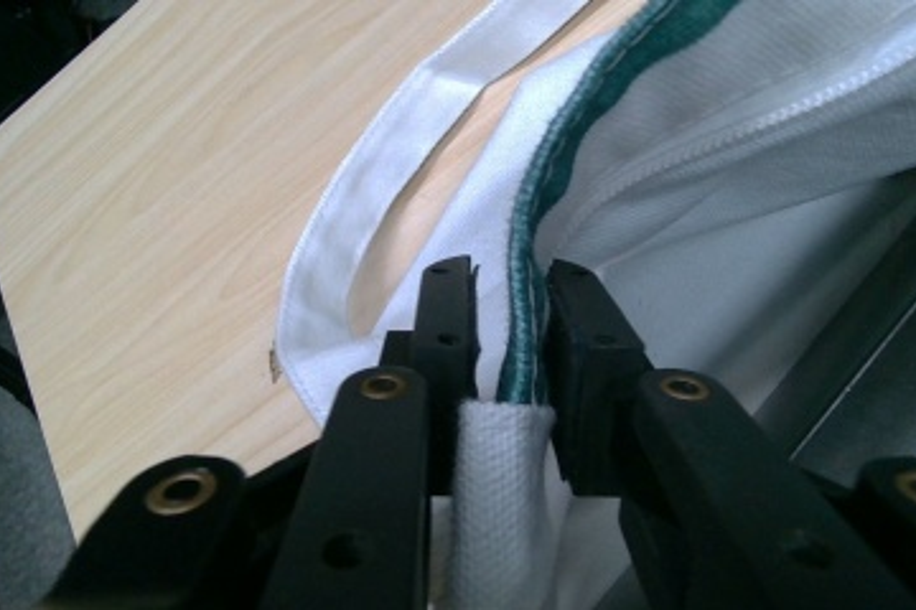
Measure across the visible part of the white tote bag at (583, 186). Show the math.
Real size ~ 16.7 cm
Opposite edges: (434, 59), (791, 362)
Size in the image = sqrt((791 - 434)**2 + (362 - 59)**2) = 468 px
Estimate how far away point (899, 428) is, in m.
0.14
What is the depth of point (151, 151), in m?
0.26
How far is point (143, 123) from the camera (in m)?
0.27
